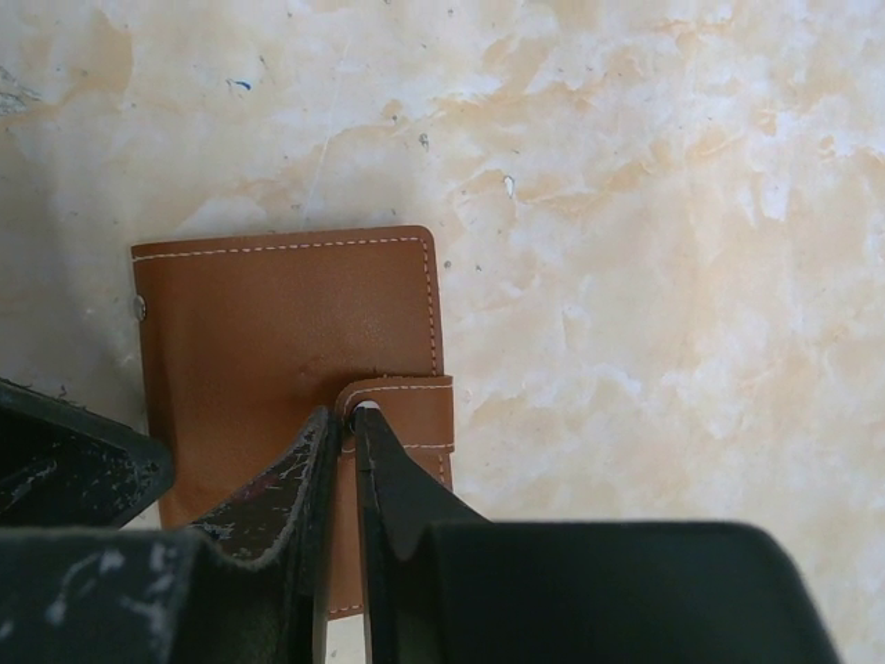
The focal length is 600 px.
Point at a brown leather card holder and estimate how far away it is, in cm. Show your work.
Location: (292, 321)
Edge pixels: (145, 387), (443, 355)
Size in pixels = √((443 - 145)² + (387 - 355)²) = 300 px
True size ≈ 7.9 cm
Depth = focal length × true size / size in pixels = 600 × 7.9 / 300 = 15.8 cm
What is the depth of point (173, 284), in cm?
14.9
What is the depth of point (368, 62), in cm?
17.1
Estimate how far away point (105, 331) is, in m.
0.157
